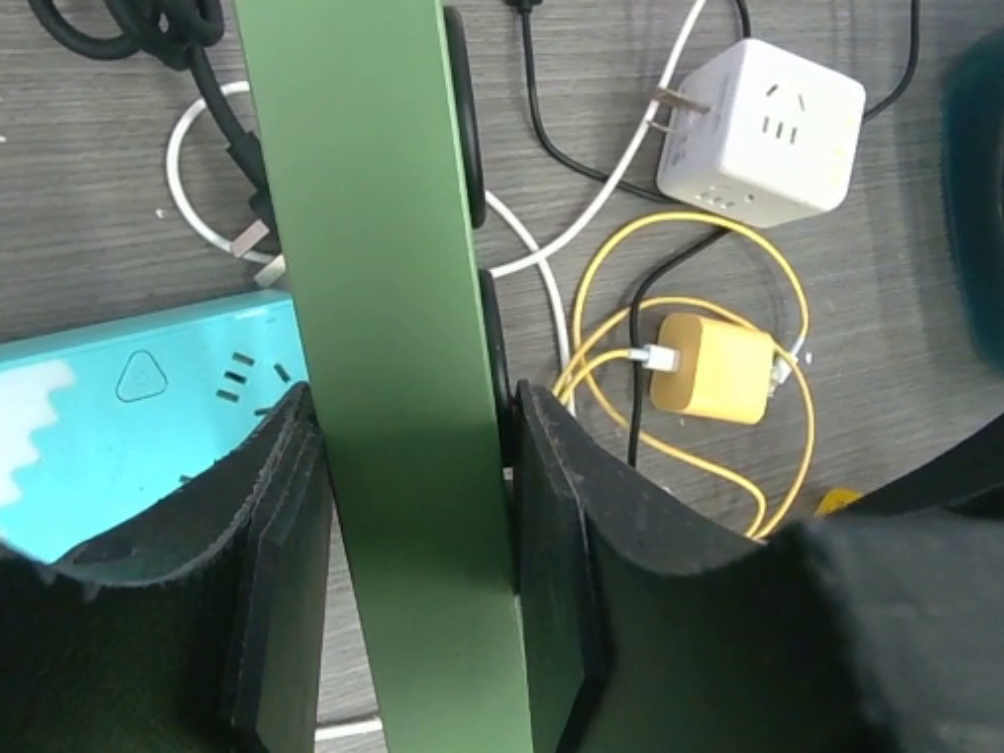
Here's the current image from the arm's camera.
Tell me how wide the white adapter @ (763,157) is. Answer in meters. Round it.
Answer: 0.07
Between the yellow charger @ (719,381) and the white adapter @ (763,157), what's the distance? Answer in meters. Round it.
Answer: 0.09
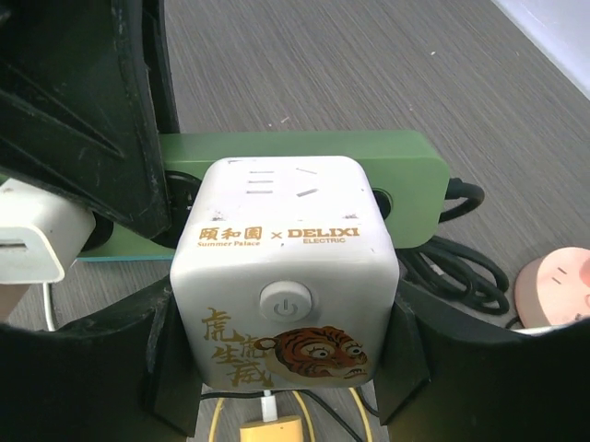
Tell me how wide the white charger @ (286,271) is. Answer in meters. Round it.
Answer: 0.05
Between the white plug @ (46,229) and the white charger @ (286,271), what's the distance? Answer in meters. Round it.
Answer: 0.08
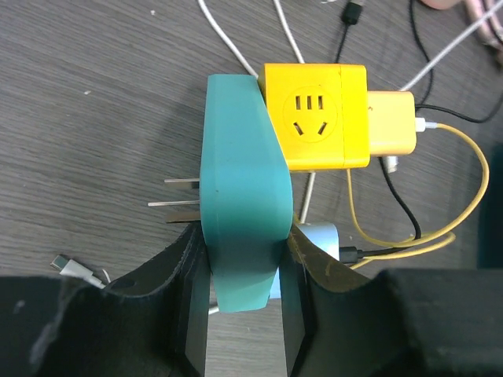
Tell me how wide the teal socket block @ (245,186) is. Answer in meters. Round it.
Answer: 0.03
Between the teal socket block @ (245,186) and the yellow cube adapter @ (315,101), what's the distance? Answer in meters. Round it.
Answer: 0.08
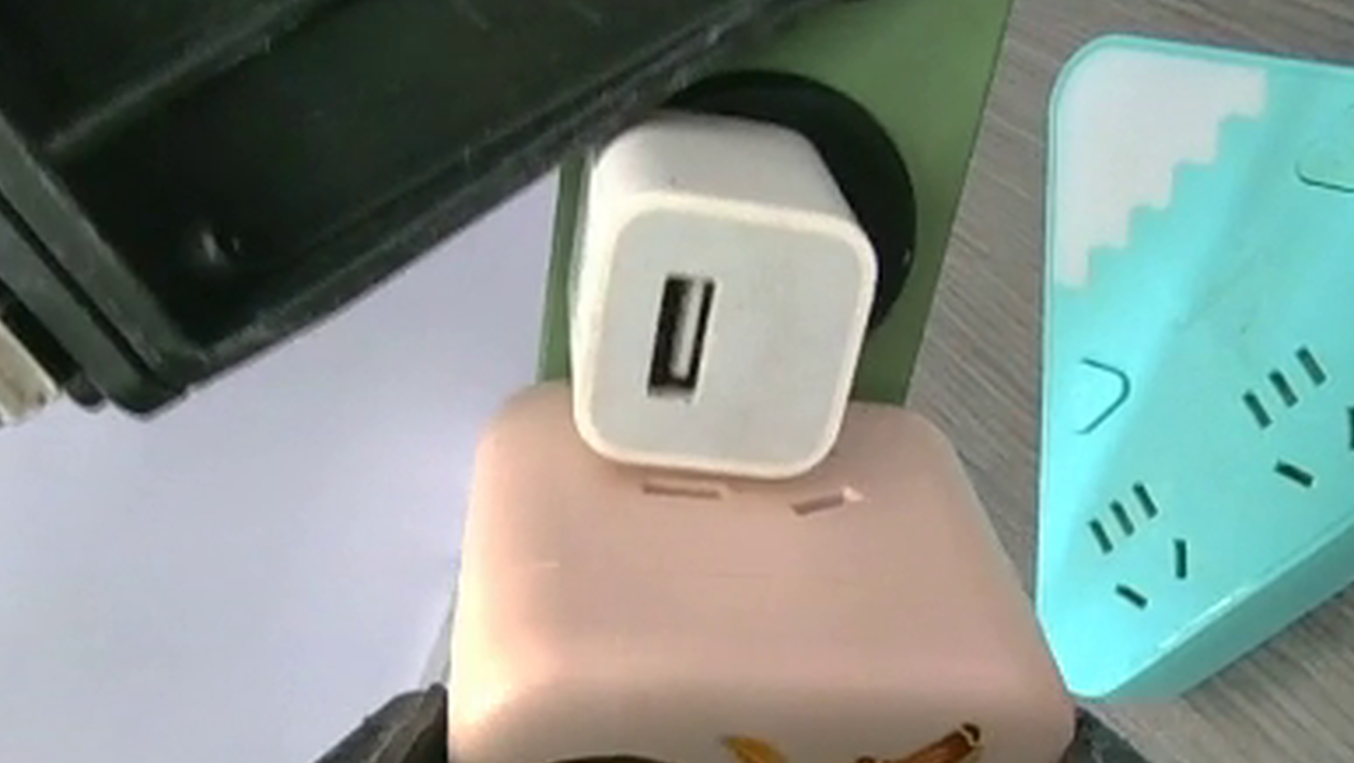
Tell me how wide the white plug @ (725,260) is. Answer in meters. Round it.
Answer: 0.03
